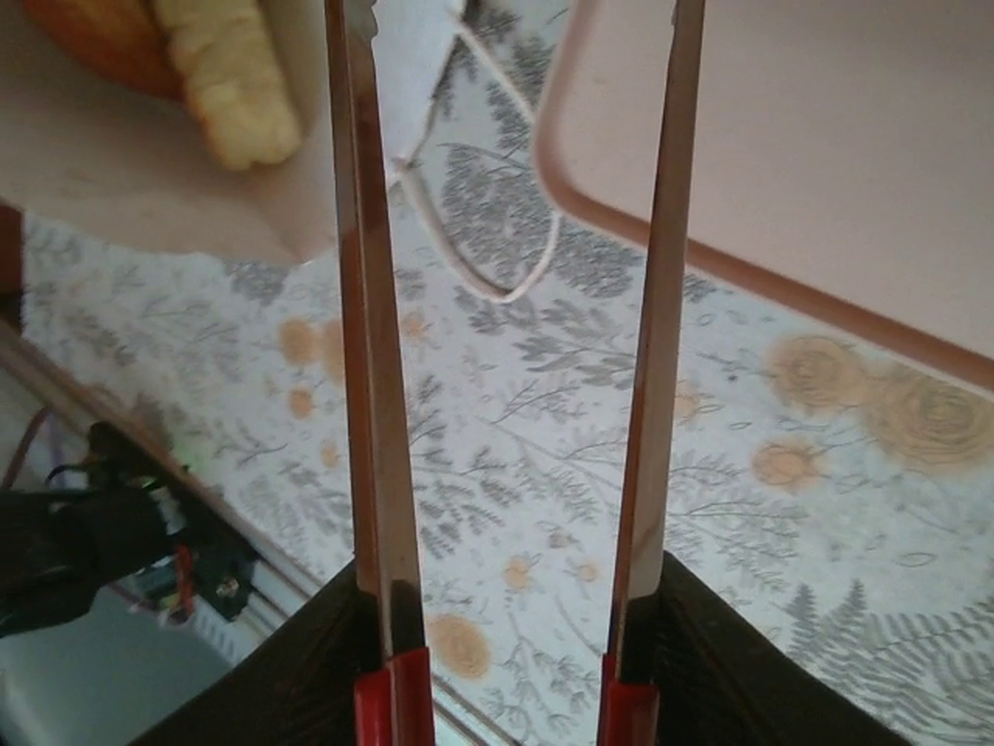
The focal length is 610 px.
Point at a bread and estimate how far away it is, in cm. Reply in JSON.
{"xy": [222, 53], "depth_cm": 29.2}
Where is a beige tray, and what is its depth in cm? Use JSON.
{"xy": [844, 170], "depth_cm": 20.6}
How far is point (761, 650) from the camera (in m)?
0.062
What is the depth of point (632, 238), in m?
0.243
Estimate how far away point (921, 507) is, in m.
0.215
